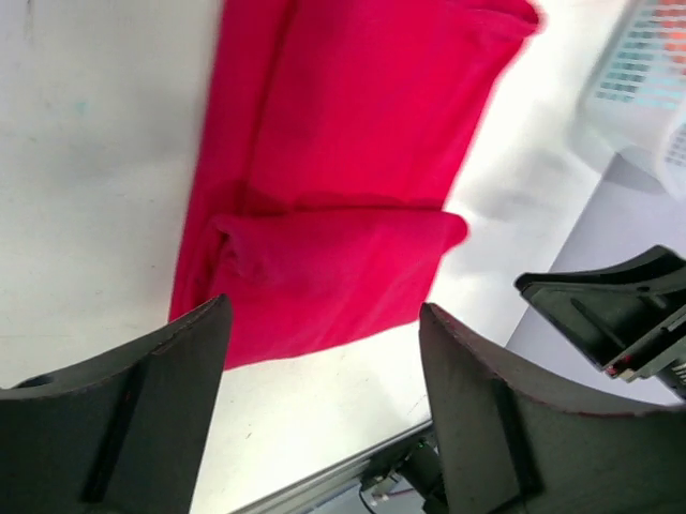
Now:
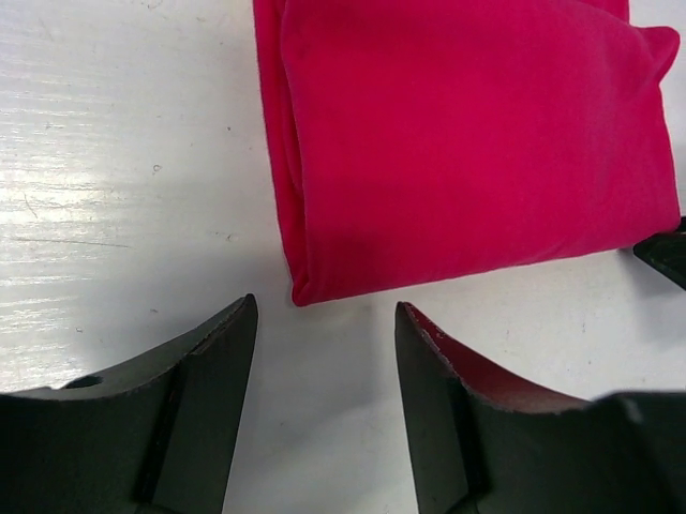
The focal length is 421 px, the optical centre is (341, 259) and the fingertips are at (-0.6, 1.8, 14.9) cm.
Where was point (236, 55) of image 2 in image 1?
[164, 214]
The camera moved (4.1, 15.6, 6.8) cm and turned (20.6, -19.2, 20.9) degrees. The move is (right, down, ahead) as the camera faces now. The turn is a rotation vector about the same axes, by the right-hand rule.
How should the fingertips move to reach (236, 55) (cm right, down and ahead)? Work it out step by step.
In image 1: (164, 214)
Lens distortion: small
Without the rotation = (164, 214) rotated by (-20.6, 19.2, -20.9) degrees = (332, 403)
Shift in y = 403 - 55 = 348 px
Pixels from centre = 403 - 259 = 144 px
Depth = (focal length * move down - pixels from centre * move ahead) / shift = (421 * 15.6 - 144 * 6.8) / 348 = (6567.6 - 979.2) / 348 = 5588.4 / 348 = 16.1 cm
Right of the camera = (x - centre x) * depth / focal length = (236 - 341) * 16.1 / 421 = -4.0 cm
Down from the camera = (y - centre y) * depth / focal length = (55 - 259) * 16.1 / 421 = -7.8 cm
From the fingertips = (right, down, depth) - fingertips = (-4.0, -7.8, 16.1) - (-0.6, 1.8, 14.9) = (-3.4, -9.6, 1.2) cm
Between the fingers? no
